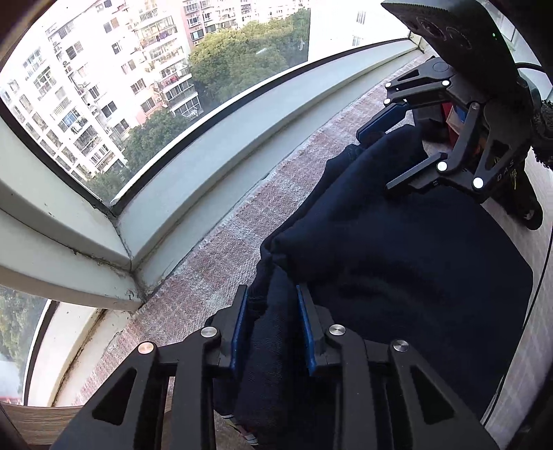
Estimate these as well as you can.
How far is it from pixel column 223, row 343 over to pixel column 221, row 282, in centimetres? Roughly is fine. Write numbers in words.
Nine centimetres
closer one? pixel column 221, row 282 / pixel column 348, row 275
Pixel column 348, row 275
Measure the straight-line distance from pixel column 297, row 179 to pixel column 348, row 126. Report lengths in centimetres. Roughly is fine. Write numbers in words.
Nine centimetres
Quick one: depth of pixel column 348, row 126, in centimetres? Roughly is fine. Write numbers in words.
Twenty centimetres
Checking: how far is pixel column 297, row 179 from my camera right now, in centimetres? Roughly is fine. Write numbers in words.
Eighteen centimetres
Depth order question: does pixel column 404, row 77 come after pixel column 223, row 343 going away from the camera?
Yep
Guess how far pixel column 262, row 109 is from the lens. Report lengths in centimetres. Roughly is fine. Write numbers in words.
Eighteen centimetres
